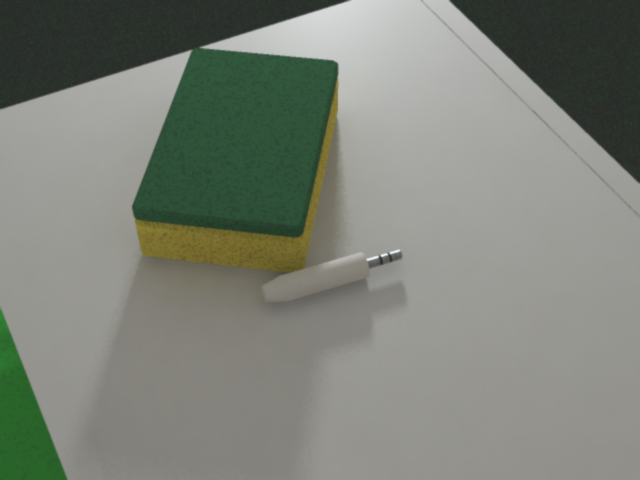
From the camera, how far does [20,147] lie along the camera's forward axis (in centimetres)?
39.8

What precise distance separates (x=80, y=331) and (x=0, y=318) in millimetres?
630

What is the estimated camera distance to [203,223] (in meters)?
0.338

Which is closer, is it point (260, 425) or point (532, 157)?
point (260, 425)

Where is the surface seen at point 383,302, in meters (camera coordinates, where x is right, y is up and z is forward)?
(0.022, -0.022, 0.345)

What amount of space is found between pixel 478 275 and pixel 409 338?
3.8 cm

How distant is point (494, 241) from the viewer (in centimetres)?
36.3

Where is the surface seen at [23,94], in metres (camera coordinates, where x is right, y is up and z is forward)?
(-0.730, 0.358, 2.447)

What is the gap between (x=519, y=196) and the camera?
37.8 centimetres

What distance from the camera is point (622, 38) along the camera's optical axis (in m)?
2.590

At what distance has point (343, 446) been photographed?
0.307 meters

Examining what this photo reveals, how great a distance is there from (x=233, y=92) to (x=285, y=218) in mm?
69

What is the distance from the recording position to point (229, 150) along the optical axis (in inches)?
14.10

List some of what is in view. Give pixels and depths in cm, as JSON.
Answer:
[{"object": "plug", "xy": [324, 276], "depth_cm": 34.2}]

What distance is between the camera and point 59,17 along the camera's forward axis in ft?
8.723

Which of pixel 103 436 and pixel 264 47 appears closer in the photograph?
pixel 103 436

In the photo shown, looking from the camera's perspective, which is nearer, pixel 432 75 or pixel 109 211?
pixel 109 211

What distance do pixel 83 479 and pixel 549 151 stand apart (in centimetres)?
21.7
